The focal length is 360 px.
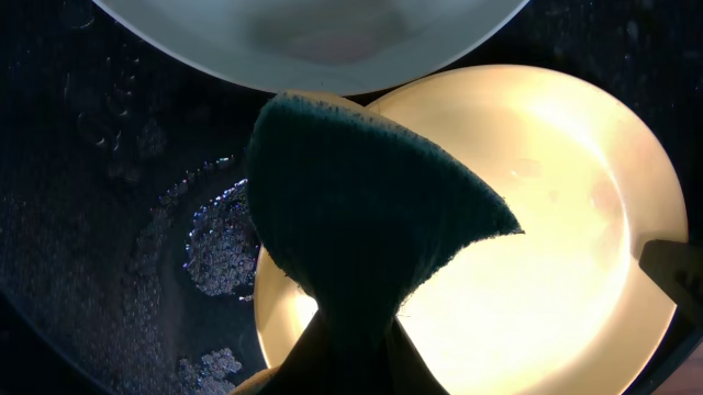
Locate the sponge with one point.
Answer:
(363,209)

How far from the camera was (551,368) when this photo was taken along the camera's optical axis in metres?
0.19

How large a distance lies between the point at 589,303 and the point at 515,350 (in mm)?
44

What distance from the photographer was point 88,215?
14.2 centimetres

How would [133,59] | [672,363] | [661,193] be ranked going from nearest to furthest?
[133,59] → [661,193] → [672,363]

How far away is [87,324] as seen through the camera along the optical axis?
0.504 feet

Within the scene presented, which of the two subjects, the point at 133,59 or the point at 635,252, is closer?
the point at 133,59

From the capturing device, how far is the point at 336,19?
0.13m

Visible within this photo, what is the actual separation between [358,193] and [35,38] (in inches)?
5.41

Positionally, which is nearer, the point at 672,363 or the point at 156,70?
the point at 156,70

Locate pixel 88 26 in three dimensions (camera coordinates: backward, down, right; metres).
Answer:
(-0.125, -0.061, -0.094)

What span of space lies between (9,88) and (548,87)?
0.659 feet

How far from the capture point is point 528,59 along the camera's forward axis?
0.15 metres

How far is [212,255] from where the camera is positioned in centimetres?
15.3

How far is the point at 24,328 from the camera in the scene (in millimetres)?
149

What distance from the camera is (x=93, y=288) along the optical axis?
0.15 meters

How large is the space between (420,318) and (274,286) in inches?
2.88

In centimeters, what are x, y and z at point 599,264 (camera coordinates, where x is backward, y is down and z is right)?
(-17.2, 3.3, 11.9)
